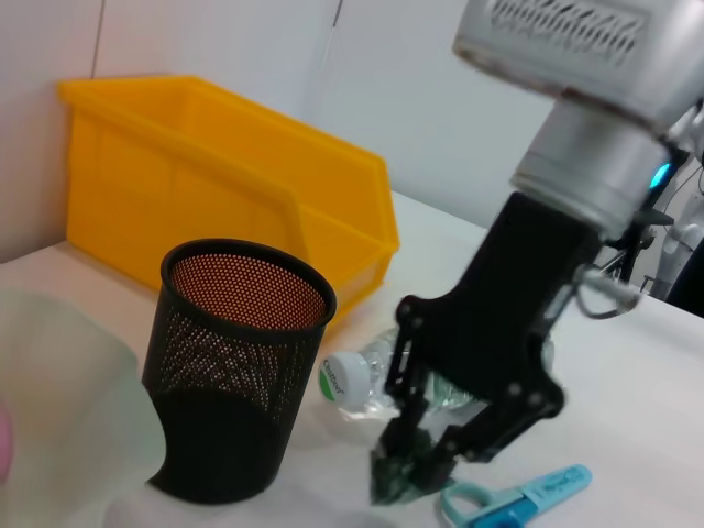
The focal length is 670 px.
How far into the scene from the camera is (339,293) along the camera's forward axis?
0.43 metres

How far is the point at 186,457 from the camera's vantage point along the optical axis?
310 millimetres

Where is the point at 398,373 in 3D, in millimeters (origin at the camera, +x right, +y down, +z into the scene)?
(26, 51, 321)

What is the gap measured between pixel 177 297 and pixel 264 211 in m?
0.13

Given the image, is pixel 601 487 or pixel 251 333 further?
pixel 601 487

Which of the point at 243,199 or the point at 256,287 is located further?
the point at 243,199

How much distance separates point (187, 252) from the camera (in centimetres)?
32.4

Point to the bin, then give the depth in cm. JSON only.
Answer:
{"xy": [221, 177], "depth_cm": 40.8}

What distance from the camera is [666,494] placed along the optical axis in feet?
1.44

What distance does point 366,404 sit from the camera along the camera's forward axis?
1.384 ft

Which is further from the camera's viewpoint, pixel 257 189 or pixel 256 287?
pixel 257 189

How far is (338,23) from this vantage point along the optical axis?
0.80 meters

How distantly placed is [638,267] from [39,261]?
1734 mm

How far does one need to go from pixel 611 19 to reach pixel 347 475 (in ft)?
0.84

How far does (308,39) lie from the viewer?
30.07 inches

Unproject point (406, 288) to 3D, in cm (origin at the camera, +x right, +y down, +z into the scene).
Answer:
(5.6, 2.0, 59.9)

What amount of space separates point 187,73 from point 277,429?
363 mm

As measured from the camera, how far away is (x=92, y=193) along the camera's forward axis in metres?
0.47
